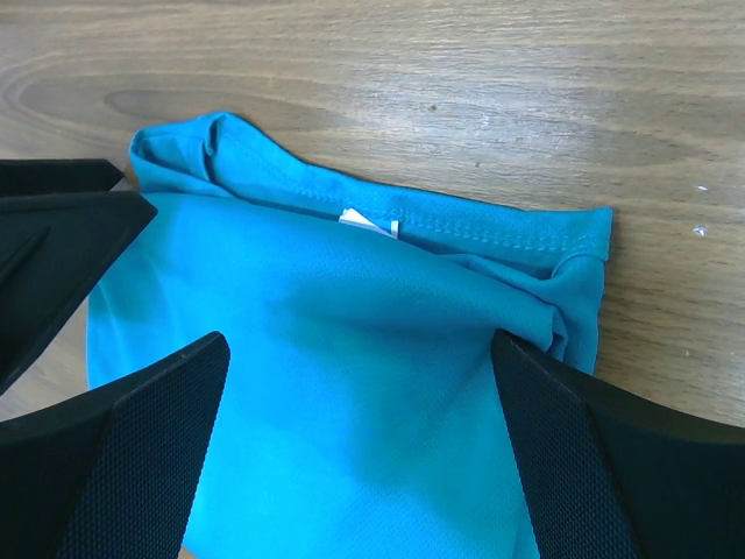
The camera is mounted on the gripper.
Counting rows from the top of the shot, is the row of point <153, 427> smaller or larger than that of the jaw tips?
larger

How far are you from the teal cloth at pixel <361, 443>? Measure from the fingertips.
about 4.1 centimeters

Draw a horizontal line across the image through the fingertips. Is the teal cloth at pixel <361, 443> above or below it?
below

